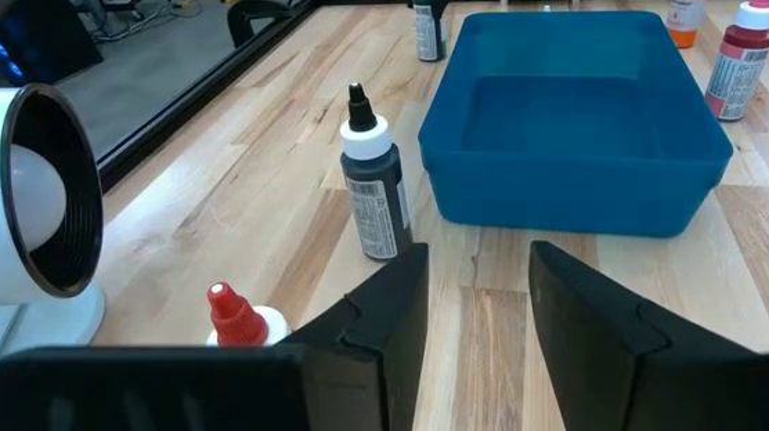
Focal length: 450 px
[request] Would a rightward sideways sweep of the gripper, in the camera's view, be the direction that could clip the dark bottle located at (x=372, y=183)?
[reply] no
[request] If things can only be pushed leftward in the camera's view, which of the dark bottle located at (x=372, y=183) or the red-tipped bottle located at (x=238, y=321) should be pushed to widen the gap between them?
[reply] the red-tipped bottle
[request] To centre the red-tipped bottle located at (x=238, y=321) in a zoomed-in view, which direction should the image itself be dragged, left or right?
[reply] right
